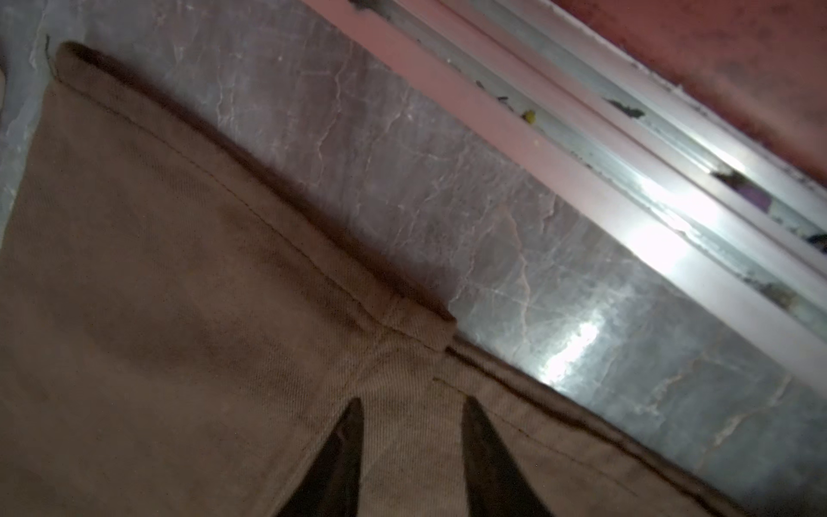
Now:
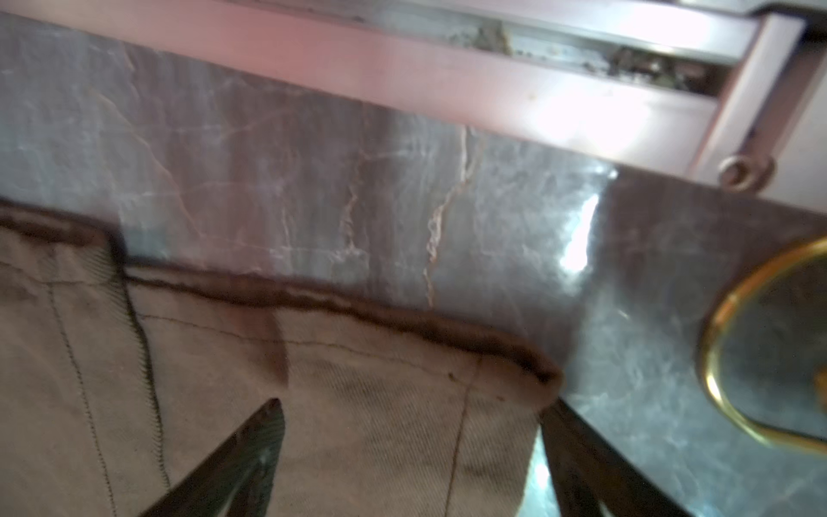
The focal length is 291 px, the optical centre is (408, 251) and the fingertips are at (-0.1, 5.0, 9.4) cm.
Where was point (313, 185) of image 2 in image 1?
[649, 354]
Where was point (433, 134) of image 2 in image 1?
[765, 368]
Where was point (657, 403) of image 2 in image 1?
out of view
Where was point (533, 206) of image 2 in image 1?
[813, 445]
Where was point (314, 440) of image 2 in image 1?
out of view
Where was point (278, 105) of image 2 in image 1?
[657, 293]
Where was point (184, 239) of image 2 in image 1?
[505, 336]
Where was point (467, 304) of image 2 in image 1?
[725, 485]
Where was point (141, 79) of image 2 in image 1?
[553, 222]
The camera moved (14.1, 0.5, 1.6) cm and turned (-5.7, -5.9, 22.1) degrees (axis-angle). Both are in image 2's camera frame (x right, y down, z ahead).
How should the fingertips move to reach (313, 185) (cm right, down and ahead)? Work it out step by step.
Same point in image 1: (649, 354)
Lens distortion: small
Without the rotation = (649, 354) rotated by (5.7, 5.9, -22.1) degrees = (718, 220)
Disparity in x = 718 - 313 = 405 px
Pixels from centre = 718 - 408 = 310 px
Depth = (focal length * move right - pixels from centre * move ahead) / disparity = (291 * 14.1 - 310 * 1.6) / 405 = (4103.1 - 496) / 405 = 3607.1 / 405 = 8.9 cm
Right of the camera = (x - centre x) * depth / focal length = (313 - 408) * 8.9 / 291 = -2.9 cm
Down from the camera = (y - centre y) * depth / focal length = (185 - 251) * 8.9 / 291 = -2.0 cm
Offset = (right, down, depth) - fingertips = (-2.9, -2.0, 8.9) - (-0.1, 5.0, 9.4) = (-2.8, -7.0, -0.5) cm
Between the fingers? no
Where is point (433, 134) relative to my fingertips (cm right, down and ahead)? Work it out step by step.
Same point in image 1: (765, 368)
Lens distortion: small
Without the rotation = (765, 368) rotated by (5.7, 5.9, -22.1) degrees = (862, 185)
Disparity in x = 862 - 433 = 429 px
Pixels from centre = 862 - 408 = 454 px
Depth = (focal length * move right - pixels from centre * move ahead) / disparity = (291 * 14.1 - 454 * 1.6) / 429 = (4103.1 - 726.4) / 429 = 3376.7 / 429 = 7.9 cm
Right of the camera ≈ 0.7 cm
Down from the camera ≈ -2.9 cm
Offset = (right, down, depth) - fingertips = (0.7, -2.9, 7.9) - (-0.1, 5.0, 9.4) = (0.8, -7.9, -1.5) cm
Between the fingers? no
